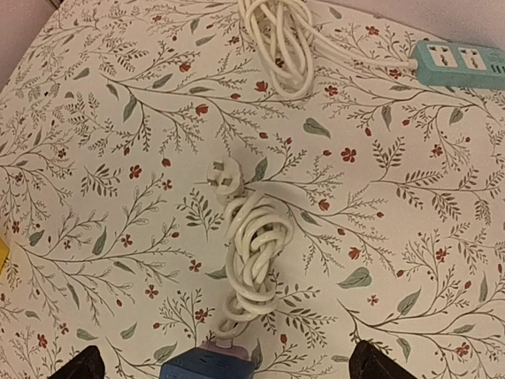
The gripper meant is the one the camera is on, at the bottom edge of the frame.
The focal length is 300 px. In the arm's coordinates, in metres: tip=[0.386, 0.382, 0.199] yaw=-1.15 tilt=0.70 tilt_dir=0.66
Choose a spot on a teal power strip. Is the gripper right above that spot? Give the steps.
Teal power strip: at (447, 64)
Spot straight below the gripper: (263, 316)
Gap right in the image ≈ 0.240 m
Gap up in the image ≈ 0.251 m
Image right, in the arm's axes = (cos(yaw), sin(yaw)) = (cos(-1.15), sin(-1.15)) = (0.408, -0.913)
Image up, in the arm's axes = (-sin(yaw), cos(yaw)) = (0.913, 0.408)
Move = gap right * image right + gap up * image up = 0.240 * (0.408, -0.913) + 0.251 * (0.913, 0.408) = (0.327, -0.117) m
New position = tip + move = (0.386, 0.382) + (0.327, -0.117) = (0.713, 0.265) m
Distance to move = sqrt(0.327^2 + (-0.117)^2) = 0.347 m
Lined up (within 0.02 m)? 0.347 >= 0.02, so no
